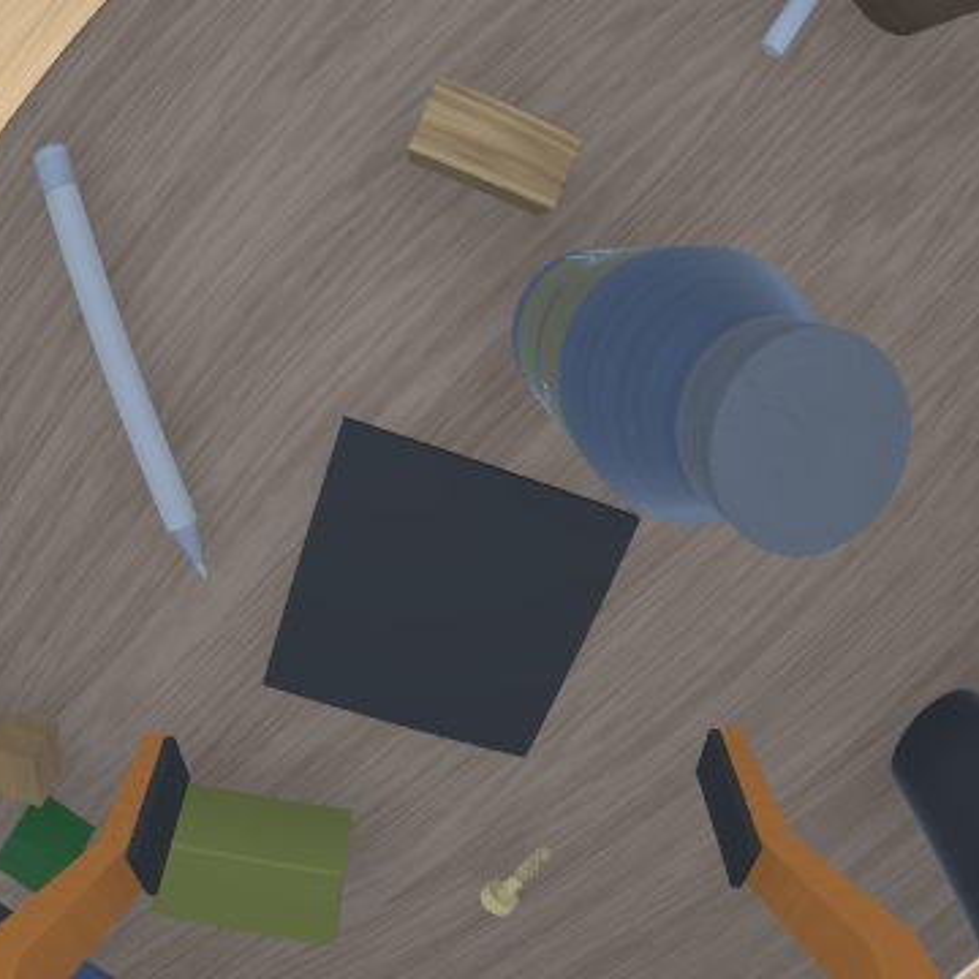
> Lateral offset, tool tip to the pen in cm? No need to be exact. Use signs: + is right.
-9
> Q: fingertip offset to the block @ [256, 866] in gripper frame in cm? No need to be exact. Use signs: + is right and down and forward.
[-6, 10, 3]
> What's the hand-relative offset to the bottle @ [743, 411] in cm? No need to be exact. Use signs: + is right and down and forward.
[4, -9, -2]
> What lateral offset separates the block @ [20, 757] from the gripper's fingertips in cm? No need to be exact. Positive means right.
-15
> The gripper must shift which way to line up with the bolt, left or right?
right
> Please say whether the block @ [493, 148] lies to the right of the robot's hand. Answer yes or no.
Yes
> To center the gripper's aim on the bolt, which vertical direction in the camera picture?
down
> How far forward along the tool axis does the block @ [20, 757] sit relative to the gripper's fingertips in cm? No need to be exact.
5
